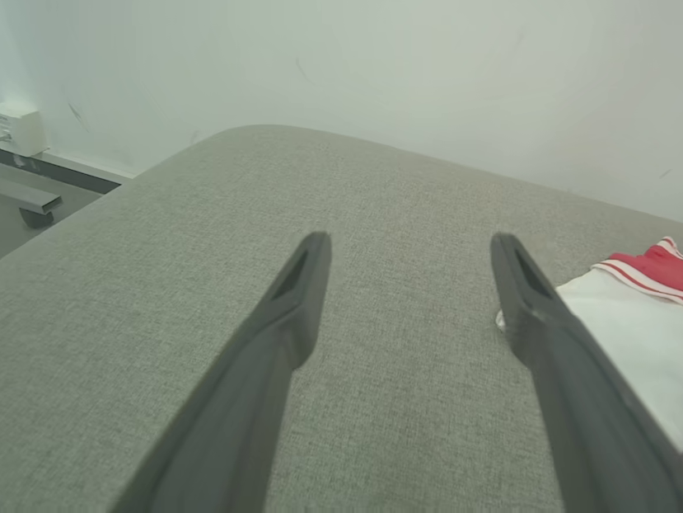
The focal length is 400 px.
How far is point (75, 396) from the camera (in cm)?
18.3
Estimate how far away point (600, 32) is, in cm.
51.8
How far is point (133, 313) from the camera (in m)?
0.222
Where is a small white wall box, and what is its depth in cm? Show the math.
Location: (16, 128)
Opposite edges: (8, 100), (27, 157)
Size in the image = √((27 − 8)² + (157 − 100)²) = 60 px
Real size ≈ 11.6 cm
Depth = focal length × real size / size in the image = 400 × 11.6 / 60 = 77.3 cm
